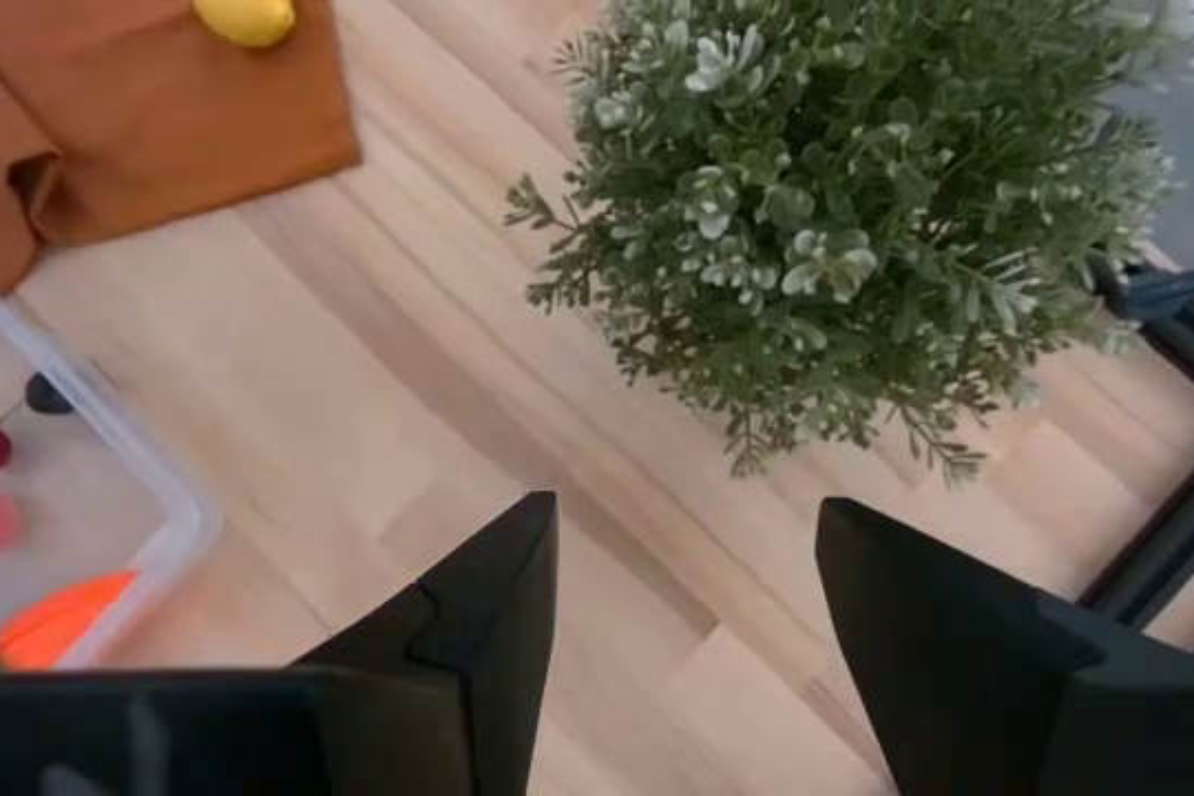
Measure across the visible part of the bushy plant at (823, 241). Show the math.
Real size ≈ 16.9 cm
Opposite edges: (558, 241), (1144, 241)
Apparent size = 1144 − 558 = 586 px
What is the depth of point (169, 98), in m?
0.389
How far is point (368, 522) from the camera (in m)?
0.365
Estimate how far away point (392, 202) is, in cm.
38.3
